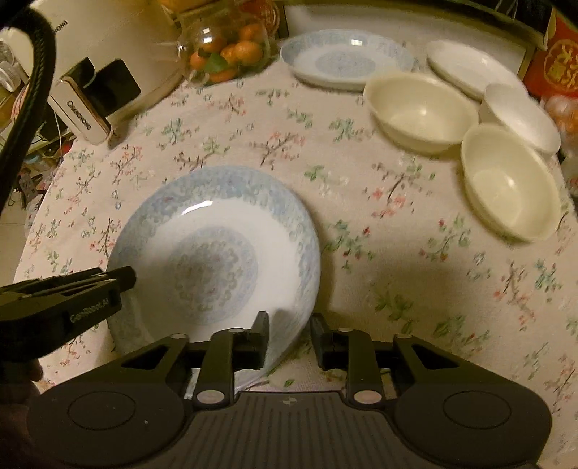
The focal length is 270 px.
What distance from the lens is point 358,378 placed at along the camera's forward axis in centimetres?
6.3

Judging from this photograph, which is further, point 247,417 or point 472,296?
point 472,296

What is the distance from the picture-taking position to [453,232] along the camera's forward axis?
0.195 m

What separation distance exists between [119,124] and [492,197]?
0.499 meters

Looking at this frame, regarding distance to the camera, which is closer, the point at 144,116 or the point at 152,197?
the point at 152,197

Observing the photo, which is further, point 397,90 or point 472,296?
point 397,90

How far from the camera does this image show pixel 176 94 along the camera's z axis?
32.9 centimetres

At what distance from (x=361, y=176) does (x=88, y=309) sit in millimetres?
226

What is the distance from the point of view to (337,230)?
0.209 metres

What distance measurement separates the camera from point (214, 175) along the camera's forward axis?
7.87 inches

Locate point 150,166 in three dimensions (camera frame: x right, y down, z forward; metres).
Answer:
(-0.163, -0.101, 0.269)

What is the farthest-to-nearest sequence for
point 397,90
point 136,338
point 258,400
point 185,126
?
point 185,126, point 397,90, point 136,338, point 258,400

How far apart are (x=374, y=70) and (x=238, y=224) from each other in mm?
290

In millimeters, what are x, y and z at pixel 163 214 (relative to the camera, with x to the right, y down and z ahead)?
(-112, -34, 215)

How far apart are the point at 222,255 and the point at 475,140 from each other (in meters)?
0.240

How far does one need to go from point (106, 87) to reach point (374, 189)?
0.382 metres

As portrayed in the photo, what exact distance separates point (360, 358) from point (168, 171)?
26.9 cm

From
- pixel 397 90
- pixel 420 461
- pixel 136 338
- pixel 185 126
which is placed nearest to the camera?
pixel 420 461

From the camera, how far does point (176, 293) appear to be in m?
0.185

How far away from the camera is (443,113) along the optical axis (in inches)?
8.70

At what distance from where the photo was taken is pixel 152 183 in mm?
257

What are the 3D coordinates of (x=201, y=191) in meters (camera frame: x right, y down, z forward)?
(-0.073, -0.051, 0.205)

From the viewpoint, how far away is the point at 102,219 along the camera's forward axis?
25.5 cm
